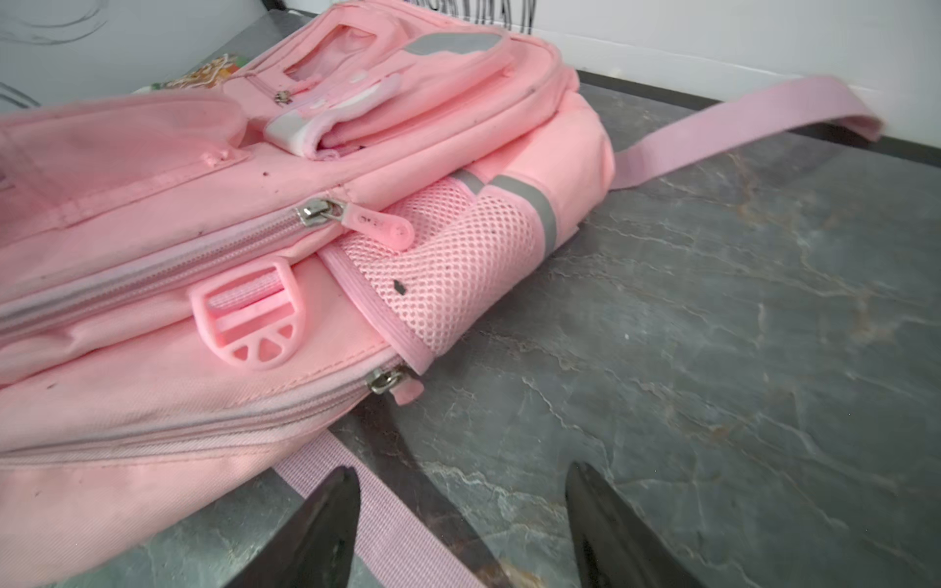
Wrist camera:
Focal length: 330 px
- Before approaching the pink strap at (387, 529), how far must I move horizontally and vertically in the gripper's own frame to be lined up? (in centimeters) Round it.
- Move the gripper 3 cm to the left and 7 cm down.
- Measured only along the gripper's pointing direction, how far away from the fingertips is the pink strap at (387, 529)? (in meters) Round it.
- That'd be 0.03 m.
